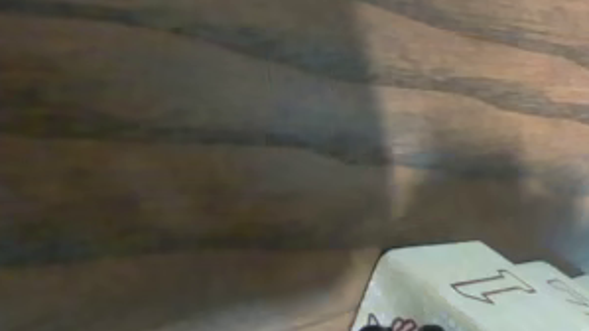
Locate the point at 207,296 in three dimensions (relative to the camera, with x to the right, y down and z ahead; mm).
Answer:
(-11, 18, 91)

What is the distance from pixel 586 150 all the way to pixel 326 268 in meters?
0.073

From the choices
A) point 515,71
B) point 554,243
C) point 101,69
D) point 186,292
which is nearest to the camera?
point 101,69

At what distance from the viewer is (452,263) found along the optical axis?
114mm

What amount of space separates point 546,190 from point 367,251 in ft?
0.172

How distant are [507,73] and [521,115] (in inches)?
0.48

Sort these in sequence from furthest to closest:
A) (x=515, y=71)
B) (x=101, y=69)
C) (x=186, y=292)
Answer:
1. (x=515, y=71)
2. (x=186, y=292)
3. (x=101, y=69)

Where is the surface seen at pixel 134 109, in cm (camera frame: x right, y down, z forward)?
(-1.7, -0.6, 7.2)

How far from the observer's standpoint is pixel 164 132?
0.075m

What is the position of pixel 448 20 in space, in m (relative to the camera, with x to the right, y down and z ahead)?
(0.023, -0.022, 0.093)

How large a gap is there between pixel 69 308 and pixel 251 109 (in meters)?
0.031

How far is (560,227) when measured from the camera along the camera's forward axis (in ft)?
0.486

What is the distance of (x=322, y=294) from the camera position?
0.344ft

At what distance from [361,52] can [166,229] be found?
0.111 ft

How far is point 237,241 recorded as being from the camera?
0.089 metres

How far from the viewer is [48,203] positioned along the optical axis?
0.233ft

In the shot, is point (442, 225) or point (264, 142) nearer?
point (264, 142)

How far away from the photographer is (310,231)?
9.7 cm

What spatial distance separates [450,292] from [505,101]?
0.035m

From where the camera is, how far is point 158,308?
0.086 metres

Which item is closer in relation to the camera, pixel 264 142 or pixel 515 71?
pixel 264 142

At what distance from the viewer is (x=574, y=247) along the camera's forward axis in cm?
15.8
